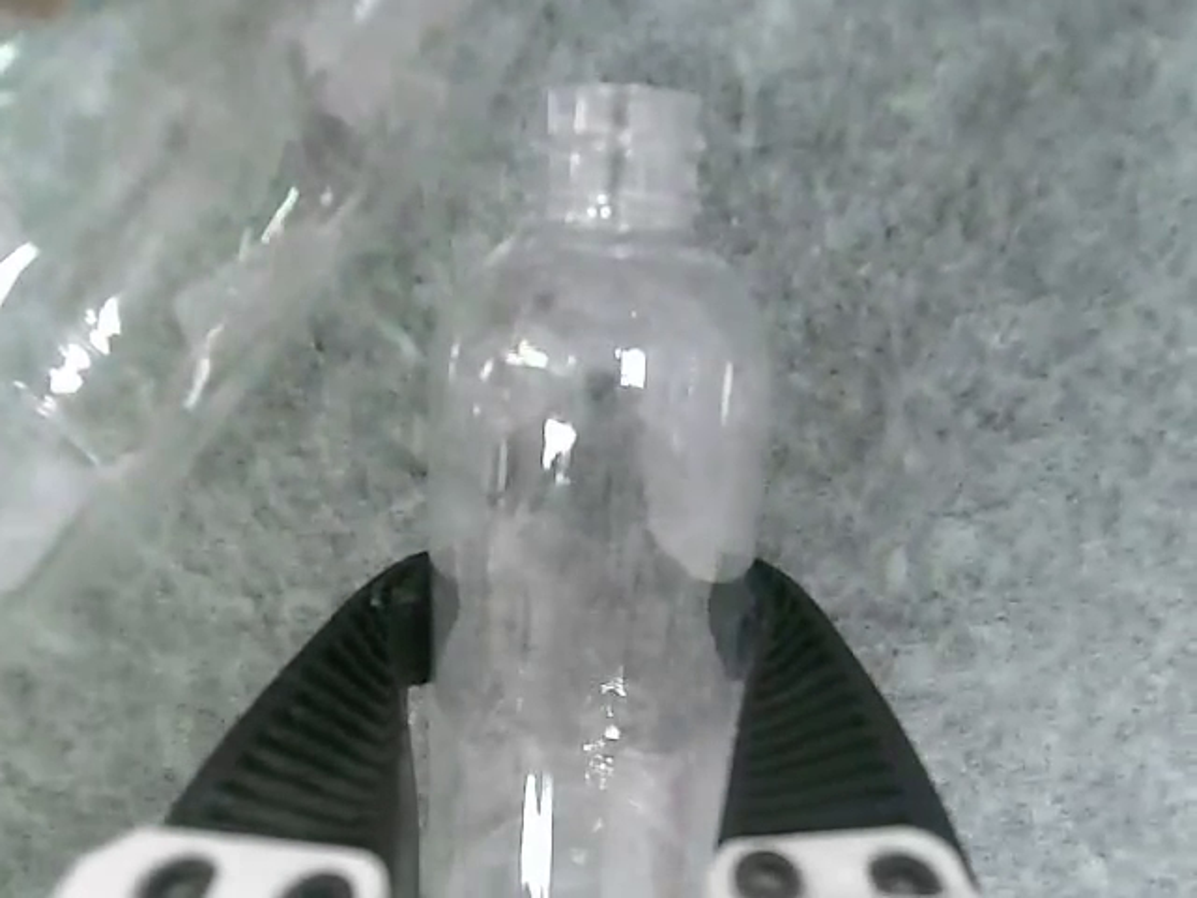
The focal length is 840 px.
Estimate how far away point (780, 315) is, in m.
0.124
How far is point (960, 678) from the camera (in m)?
0.148
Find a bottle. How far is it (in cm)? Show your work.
Position in the image: (595, 472)
Edge pixels: (431, 489), (762, 494)
Apparent size = sqrt((762 - 431)**2 + (494 - 489)**2) = 331 px
Real size ~ 5.0 cm
Depth = focal length * real size / apparent size = 840 * 5.0 / 331 = 12.7 cm
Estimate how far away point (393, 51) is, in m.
0.108
